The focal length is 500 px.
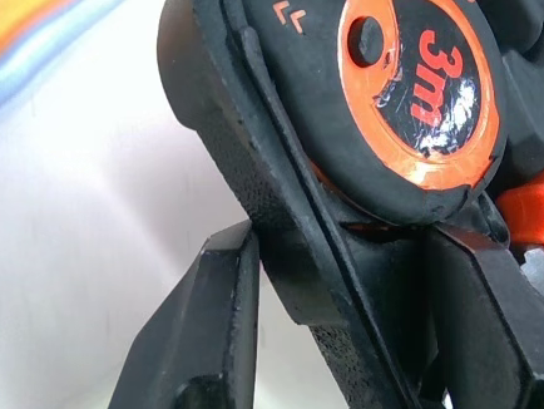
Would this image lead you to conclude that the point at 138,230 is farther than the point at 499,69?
Yes

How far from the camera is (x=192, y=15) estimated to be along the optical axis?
0.070 m

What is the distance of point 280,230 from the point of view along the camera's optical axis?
0.080 m

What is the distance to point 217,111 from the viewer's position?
75mm

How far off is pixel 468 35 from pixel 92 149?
0.157 m

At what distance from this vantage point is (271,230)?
0.082 m

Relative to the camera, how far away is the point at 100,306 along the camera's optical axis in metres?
0.165

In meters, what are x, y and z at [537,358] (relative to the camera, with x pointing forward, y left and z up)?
(0.058, -0.032, -0.019)

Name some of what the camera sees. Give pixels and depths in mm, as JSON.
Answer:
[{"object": "orange tape measure", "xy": [414, 79], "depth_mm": 87}]

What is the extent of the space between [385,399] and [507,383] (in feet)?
0.075

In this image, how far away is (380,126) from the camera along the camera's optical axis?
3.23 inches

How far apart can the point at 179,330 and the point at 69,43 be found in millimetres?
192

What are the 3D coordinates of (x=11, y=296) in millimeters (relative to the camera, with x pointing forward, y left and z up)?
(163, 83, -30)

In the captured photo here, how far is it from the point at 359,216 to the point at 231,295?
2.7 centimetres

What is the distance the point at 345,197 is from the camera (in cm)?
8.1

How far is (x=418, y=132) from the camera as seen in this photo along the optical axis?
86mm

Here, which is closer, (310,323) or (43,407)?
(310,323)

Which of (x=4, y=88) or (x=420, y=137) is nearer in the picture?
(x=420, y=137)
